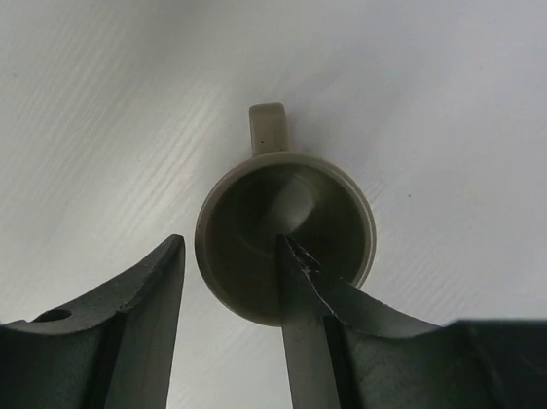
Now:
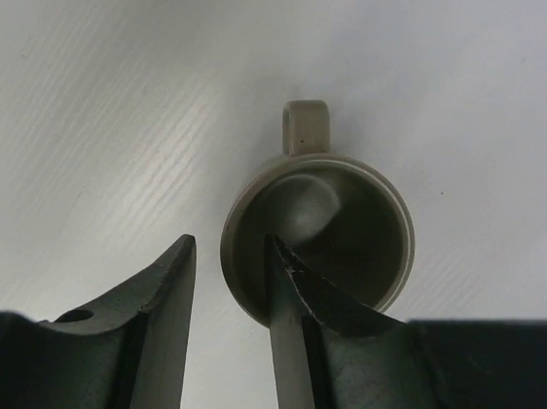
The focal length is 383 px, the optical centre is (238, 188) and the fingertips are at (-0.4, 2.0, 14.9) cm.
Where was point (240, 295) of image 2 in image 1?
[221, 293]
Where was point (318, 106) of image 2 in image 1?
[277, 109]
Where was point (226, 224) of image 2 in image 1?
[198, 223]
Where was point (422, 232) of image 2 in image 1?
[390, 232]
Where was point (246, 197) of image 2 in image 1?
[213, 198]
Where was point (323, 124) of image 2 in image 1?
[281, 126]
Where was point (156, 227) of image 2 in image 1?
[139, 230]
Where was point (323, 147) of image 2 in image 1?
[282, 146]
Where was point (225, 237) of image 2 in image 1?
[198, 236]
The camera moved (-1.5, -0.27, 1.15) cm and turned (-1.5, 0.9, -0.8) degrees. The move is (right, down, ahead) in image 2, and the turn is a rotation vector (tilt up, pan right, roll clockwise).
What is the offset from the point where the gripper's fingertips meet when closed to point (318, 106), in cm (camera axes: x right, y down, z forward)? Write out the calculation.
Same point in image 1: (277, 109)
Lens distortion: small
Without the rotation = (277, 109) rotated by (1.5, -0.9, 0.8) degrees = (272, 99)
Disparity in x = 272 - 318 = -46 px
Pixels from centre = 272 - 238 = 34 px
Depth = (focal length · move right - pixels from centre · move ahead) / disparity = (383 · (-1.5) - 34 · 1.15) / (-46) = (-574.5 - 39.1) / (-46) = -613.6 / (-46) = 13.3 cm
Right of the camera = (x - centre x) · depth / focal length = (318 - 238) · 13.3 / 383 = 2.8 cm
Down from the camera = (y - centre y) · depth / focal length = (106 - 188) · 13.3 / 383 = -2.8 cm
Offset = (right, down, depth) - fingertips = (2.8, -2.8, 13.3) - (-0.4, 2.0, 14.9) = (3.2, -4.8, -1.6) cm
Between the fingers? no
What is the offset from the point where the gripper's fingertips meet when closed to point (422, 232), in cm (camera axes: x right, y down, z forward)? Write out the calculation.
Same point in image 1: (390, 232)
Lens distortion: small
Without the rotation = (390, 232) rotated by (1.5, -0.9, 0.8) degrees = (382, 224)
Disparity in x = 382 - 422 = -40 px
Pixels from centre = 382 - 238 = 144 px
Depth = (focal length · move right - pixels from centre · move ahead) / disparity = (383 · (-1.5) - 144 · 1.15) / (-40) = (-574.5 - 165.6) / (-40) = -740.1 / (-40) = 18.5 cm
Right of the camera = (x - centre x) · depth / focal length = (422 - 238) · 18.5 / 383 = 8.9 cm
Down from the camera = (y - centre y) · depth / focal length = (232 - 188) · 18.5 / 383 = 2.1 cm
Offset = (right, down, depth) - fingertips = (8.9, 2.1, 18.5) - (-0.4, 2.0, 14.9) = (9.3, 0.1, 3.6) cm
Between the fingers? no
